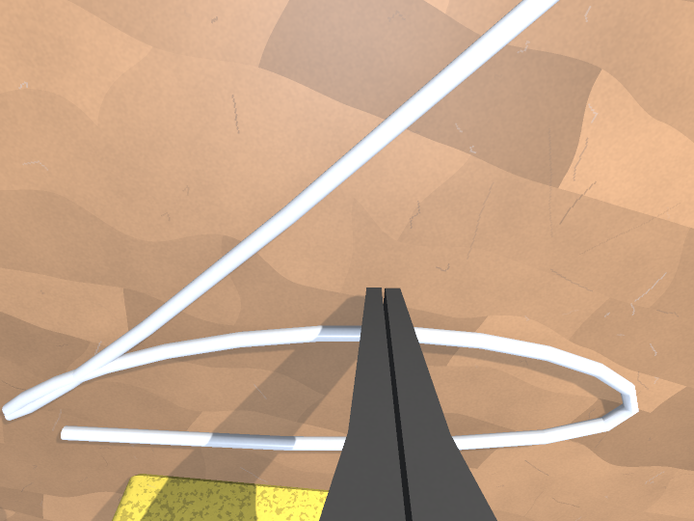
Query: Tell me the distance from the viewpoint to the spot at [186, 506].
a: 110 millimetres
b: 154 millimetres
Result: b
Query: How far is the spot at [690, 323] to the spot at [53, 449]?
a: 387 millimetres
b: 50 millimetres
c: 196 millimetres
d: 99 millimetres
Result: c
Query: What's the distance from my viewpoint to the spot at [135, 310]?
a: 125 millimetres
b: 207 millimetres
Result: a
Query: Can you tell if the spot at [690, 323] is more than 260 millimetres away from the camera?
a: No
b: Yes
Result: a
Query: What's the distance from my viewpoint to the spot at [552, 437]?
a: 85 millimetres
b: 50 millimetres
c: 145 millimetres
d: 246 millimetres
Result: c
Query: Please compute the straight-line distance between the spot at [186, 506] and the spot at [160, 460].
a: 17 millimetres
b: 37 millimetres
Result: a
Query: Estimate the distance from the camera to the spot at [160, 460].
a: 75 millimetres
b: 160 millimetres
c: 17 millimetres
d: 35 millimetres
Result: b
